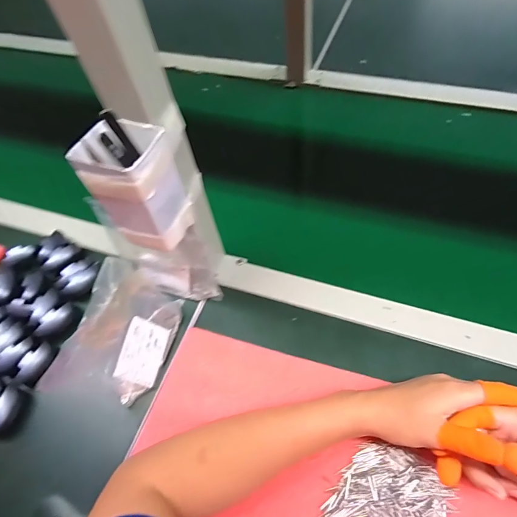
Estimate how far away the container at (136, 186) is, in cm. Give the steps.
Opposite edges: (97, 122), (182, 236)
Actual span ≈ 12.5 cm
Span in the image = √((182 − 97)² + (236 − 122)²) = 142 px
Focal length ≈ 350 px
Depth = focal length × actual span ÷ span in the image = 350 × 12.5 ÷ 142 = 30.8 cm
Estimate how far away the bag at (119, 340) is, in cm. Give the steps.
Opposite edges: (122, 258), (50, 392)
Actual span ≈ 16.8 cm
Span in the image = √((122 − 50)² + (392 − 258)²) = 152 px
Depth = focal length × actual span ÷ span in the image = 350 × 16.8 ÷ 152 = 38.7 cm
